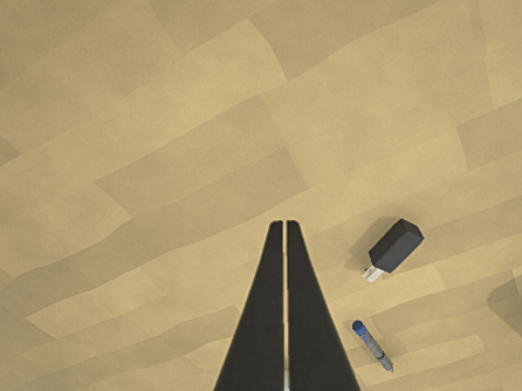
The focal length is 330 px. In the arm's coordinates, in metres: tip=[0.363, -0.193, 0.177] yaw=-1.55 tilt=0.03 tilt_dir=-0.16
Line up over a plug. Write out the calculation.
Plug: pixel (392, 249)
Where the gripper would land: (282, 116)
Gap right in the picture ~ 0.073 m
Gap up in the picture ~ -0.092 m
Picture right, in the arm's axes = (cos(yaw), sin(yaw)) = (cos(-1.55), sin(-1.55)) = (0.021, -1.000)
Picture up, in the arm's axes = (-sin(yaw), cos(yaw)) = (1.000, 0.021)
Move = gap right * picture right + gap up * picture up = 0.073 * (0.021, -1.000) + (-0.092) * (1.000, 0.021) = (-0.090, -0.075) m
Target = tip + move = (0.363, -0.193) + (-0.090, -0.075) = (0.273, -0.268) m
Distance to move = sqrt((-0.090)**2 + (-0.075)**2) = 0.117 m
Lined up before the move (within 0.02 m)? 0.117 >= 0.02, so no
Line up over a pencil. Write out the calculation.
Pencil: pixel (372, 344)
Where the gripper would land: (282, 116)
Gap right in the picture ~ 0.076 m
Gap up in the picture ~ -0.210 m
Picture right, in the arm's axes = (cos(yaw), sin(yaw)) = (cos(-1.55), sin(-1.55)) = (0.021, -1.000)
Picture up, in the arm's axes = (-sin(yaw), cos(yaw)) = (1.000, 0.021)
Move = gap right * picture right + gap up * picture up = 0.076 * (0.021, -1.000) + (-0.210) * (1.000, 0.021) = (-0.208, -0.080) m
Target = tip + move = (0.363, -0.193) + (-0.208, -0.080) = (0.155, -0.273) m
Distance to move = sqrt((-0.208)**2 + (-0.080)**2) = 0.223 m
Lined up before the move (within 0.02 m)? 0.223 >= 0.02, so no
